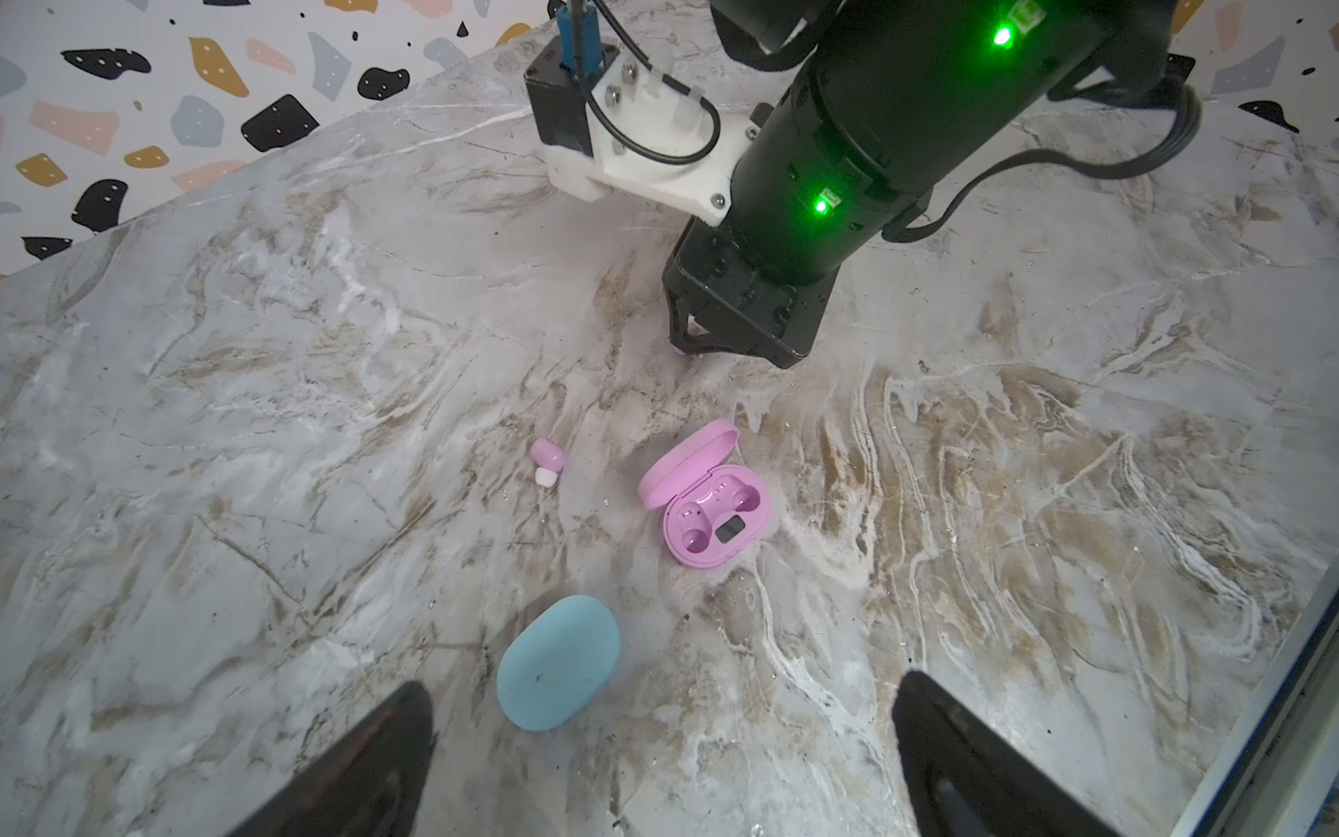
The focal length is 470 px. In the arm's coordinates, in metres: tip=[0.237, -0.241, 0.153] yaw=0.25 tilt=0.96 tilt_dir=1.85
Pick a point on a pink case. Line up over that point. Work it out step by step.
Pink case: at (713, 499)
Where the gripper would land: (668, 712)
Error right in the image ≈ 0.025 m
Error up in the image ≈ 0.091 m
Image right, in the arm's axes = (cos(yaw), sin(yaw)) = (cos(0.25), sin(0.25)) = (0.969, 0.247)
Image up, in the arm's axes = (-sin(yaw), cos(yaw)) = (-0.247, 0.969)
Move = error right × image right + error up × image up = 0.025 × (0.969, 0.247) + 0.091 × (-0.247, 0.969) = (0.002, 0.094) m
Goal = tip + move = (0.237, -0.241) + (0.002, 0.094) = (0.239, -0.147) m
Length of the move = √(0.002² + 0.094²) = 0.094 m
Lined up already (within 0.02 m)? 0.094 ≥ 0.02, so no
